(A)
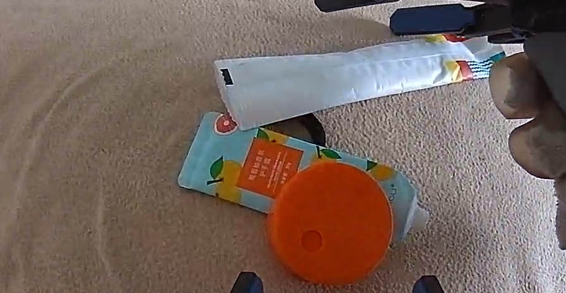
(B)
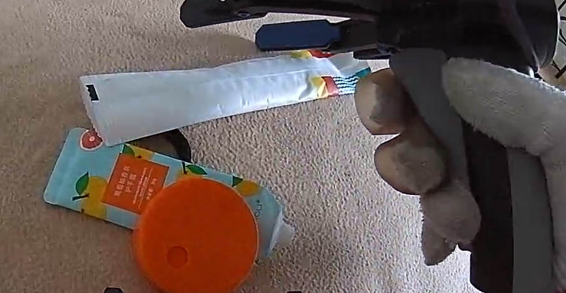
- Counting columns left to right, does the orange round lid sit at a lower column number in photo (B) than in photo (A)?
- Yes
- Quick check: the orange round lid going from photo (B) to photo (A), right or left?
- Right
